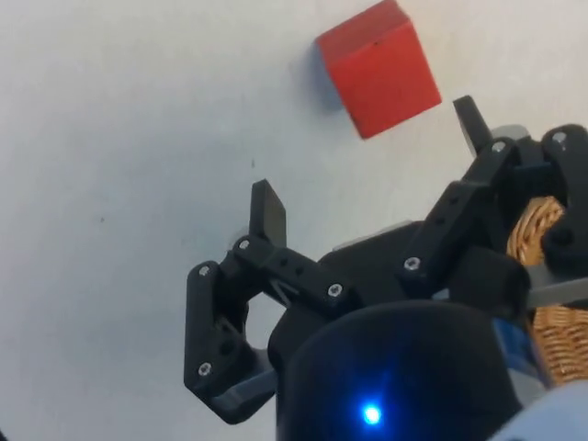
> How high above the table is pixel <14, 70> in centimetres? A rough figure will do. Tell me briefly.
Relative to the table, the height of pixel <14, 70> is 0 centimeters.
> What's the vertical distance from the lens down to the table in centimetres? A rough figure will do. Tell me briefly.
The camera is 34 centimeters above the table.
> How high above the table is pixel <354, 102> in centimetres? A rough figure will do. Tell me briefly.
Pixel <354, 102> is 5 centimeters above the table.
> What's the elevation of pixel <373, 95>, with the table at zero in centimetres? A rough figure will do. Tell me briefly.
Pixel <373, 95> is 5 centimeters above the table.
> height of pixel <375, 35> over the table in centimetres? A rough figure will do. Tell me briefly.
Measured up from the table, pixel <375, 35> is at 4 centimeters.
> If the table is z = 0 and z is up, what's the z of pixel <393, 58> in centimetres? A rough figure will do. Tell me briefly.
Measured up from the table, pixel <393, 58> is at 5 centimeters.
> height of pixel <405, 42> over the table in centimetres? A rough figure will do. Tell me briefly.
Pixel <405, 42> is 5 centimeters above the table.
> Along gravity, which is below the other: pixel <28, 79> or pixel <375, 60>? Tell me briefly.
The one that's lower is pixel <28, 79>.
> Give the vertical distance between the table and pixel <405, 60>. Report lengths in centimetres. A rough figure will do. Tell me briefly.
Pixel <405, 60> is 5 centimeters above the table.
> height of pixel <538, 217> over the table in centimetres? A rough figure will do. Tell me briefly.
Relative to the table, the height of pixel <538, 217> is 6 centimeters.
